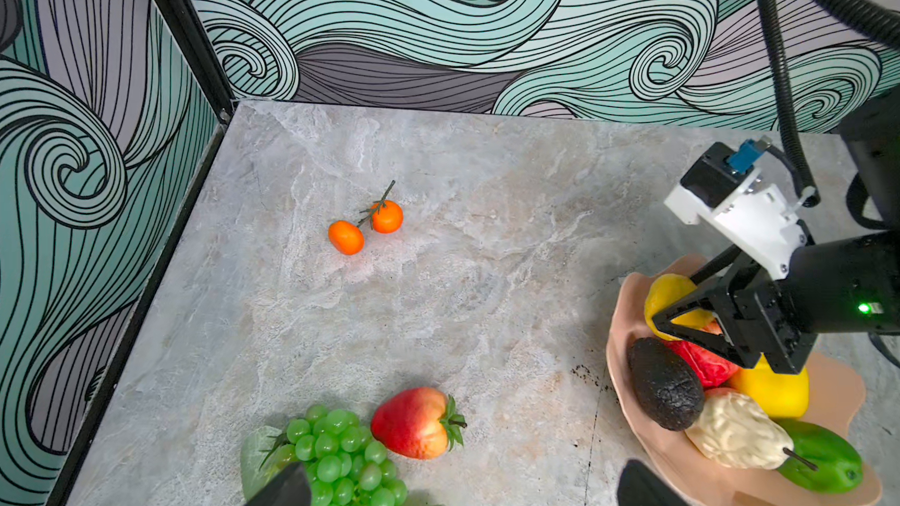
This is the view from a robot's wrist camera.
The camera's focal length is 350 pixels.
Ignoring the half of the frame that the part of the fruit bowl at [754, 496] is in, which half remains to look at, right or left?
Left

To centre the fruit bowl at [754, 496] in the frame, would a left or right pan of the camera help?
Right

